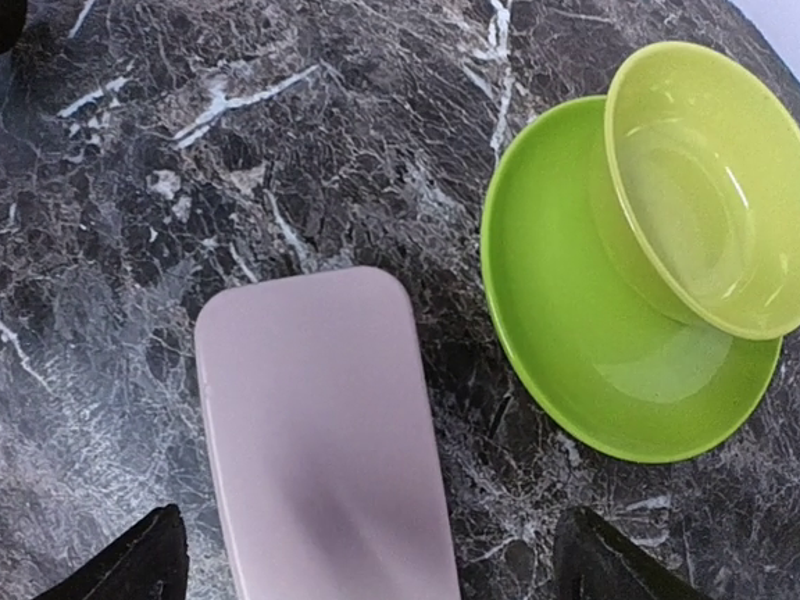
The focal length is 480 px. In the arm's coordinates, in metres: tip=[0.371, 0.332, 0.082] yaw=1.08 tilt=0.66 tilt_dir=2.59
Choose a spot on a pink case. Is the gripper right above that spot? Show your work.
Pink case: at (318, 415)
Where the gripper would land: (365, 503)
Offset right in the picture ≈ -0.014 m
Offset up in the picture ≈ 0.026 m
Picture right, in the arm's axes = (cos(yaw), sin(yaw)) = (cos(1.08), sin(1.08)) = (0.471, 0.882)
Picture up, in the arm's axes = (-sin(yaw), cos(yaw)) = (-0.882, 0.471)
Move = offset right × picture right + offset up × picture up = -0.014 × (0.471, 0.882) + 0.026 × (-0.882, 0.471) = (-0.030, 0.000) m
New position = tip + move = (0.371, 0.332) + (-0.030, 0.000) = (0.341, 0.332) m
Length of the move = √((-0.030)² + 0.000²) = 0.030 m
Lined up (within 0.02 m)? 0.030 ≥ 0.02, so no
